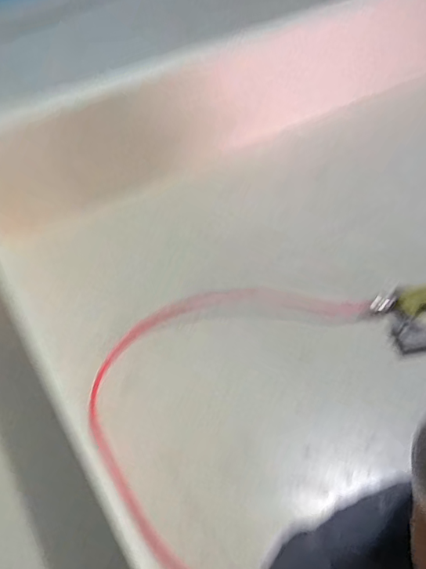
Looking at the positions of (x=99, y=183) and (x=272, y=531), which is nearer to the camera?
(x=272, y=531)

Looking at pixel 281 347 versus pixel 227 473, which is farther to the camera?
pixel 281 347

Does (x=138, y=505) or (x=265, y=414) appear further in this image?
(x=265, y=414)

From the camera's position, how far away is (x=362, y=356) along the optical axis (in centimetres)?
97.7

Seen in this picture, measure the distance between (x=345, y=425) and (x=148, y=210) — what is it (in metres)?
0.71

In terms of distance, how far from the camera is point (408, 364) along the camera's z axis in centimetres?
95.2

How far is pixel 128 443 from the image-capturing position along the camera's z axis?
810 millimetres

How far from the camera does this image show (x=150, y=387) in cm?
90.1

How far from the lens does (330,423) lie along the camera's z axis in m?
0.89

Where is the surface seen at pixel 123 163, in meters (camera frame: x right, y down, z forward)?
(-0.209, -0.265, 1.254)

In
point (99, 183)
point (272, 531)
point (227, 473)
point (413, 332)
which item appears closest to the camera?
point (272, 531)

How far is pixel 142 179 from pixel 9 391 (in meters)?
0.62

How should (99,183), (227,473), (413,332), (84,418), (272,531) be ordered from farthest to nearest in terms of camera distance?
(99,183) > (413,332) > (84,418) > (227,473) > (272,531)

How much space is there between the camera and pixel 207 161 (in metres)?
1.36

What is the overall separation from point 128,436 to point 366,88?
60.04 inches

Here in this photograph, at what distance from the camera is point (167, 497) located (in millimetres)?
751

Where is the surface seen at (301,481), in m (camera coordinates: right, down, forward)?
(0.150, 0.335, 0.803)

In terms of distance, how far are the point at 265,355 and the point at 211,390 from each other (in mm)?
138

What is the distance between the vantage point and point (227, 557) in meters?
0.69

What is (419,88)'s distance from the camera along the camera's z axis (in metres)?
1.46

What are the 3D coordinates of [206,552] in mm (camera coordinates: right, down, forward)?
(-10, 402, 690)

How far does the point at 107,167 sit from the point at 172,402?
0.60 m

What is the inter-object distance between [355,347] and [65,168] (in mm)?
729
